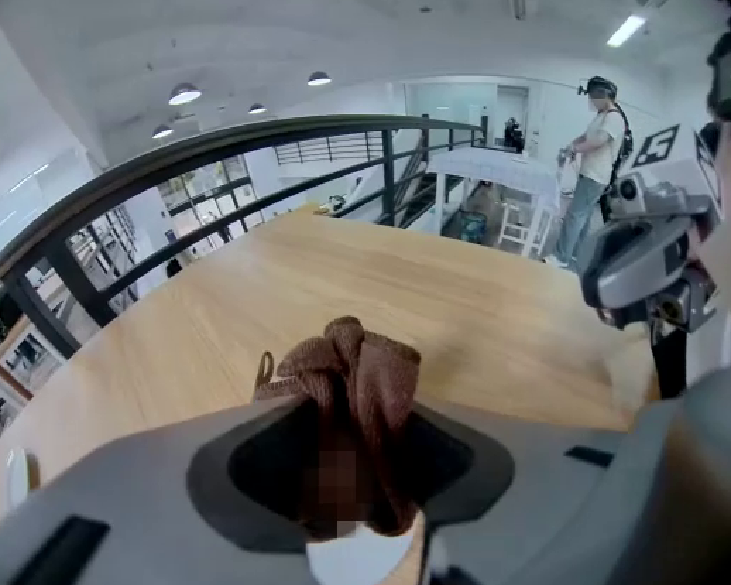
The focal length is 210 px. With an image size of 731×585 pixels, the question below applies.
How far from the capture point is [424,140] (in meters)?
3.708

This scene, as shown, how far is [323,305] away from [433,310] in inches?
5.34

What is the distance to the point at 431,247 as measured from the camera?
0.361m

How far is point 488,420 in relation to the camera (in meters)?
0.075

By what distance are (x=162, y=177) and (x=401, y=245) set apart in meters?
0.530

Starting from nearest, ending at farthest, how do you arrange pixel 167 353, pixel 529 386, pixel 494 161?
1. pixel 529 386
2. pixel 167 353
3. pixel 494 161

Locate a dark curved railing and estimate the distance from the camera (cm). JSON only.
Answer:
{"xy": [247, 137], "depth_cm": 41.6}

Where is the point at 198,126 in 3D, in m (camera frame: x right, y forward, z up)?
(-3.698, 3.184, 3.765)

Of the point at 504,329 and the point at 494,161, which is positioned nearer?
the point at 504,329

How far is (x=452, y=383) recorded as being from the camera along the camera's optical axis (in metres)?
0.181

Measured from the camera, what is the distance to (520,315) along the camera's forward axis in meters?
0.232

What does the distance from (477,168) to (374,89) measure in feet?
15.864

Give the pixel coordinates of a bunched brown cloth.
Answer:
(353, 375)

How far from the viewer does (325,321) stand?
0.246m

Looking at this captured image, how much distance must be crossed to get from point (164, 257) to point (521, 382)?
0.717 metres

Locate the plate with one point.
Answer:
(354, 561)

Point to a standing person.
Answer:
(593, 158)

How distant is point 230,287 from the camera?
0.311m

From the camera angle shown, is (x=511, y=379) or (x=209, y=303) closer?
(x=511, y=379)

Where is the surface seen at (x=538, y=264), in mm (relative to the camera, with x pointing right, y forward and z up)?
(292, 309, 44)

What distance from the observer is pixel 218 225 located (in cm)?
50.3
